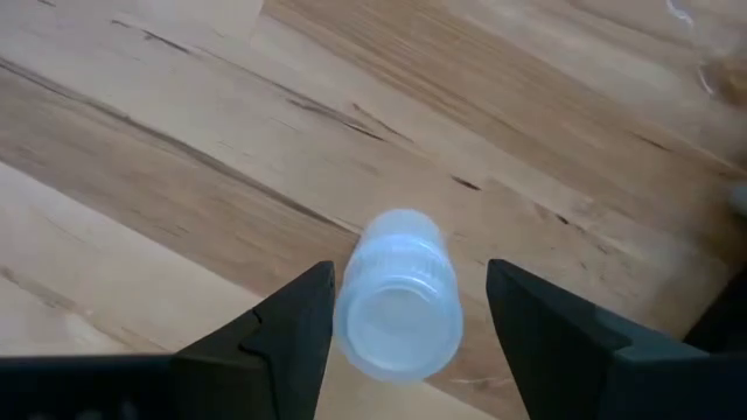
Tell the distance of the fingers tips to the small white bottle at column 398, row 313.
2.2 centimeters.
